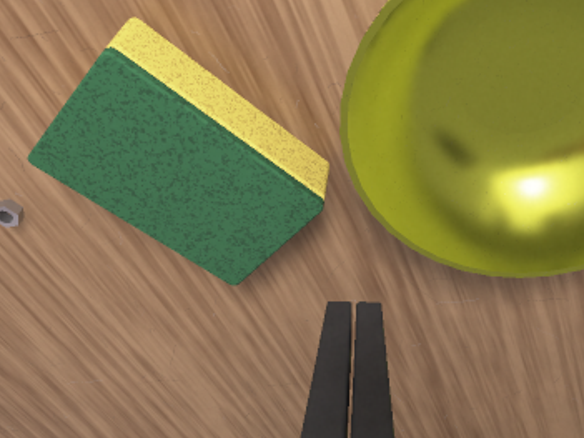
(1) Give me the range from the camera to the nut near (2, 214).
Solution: 0.376 m or so.
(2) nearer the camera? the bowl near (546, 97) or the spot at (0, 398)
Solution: The bowl near (546, 97).
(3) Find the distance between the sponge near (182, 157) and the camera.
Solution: It's about 0.294 m away.
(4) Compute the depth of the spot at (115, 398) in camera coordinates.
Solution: That's 0.477 m.
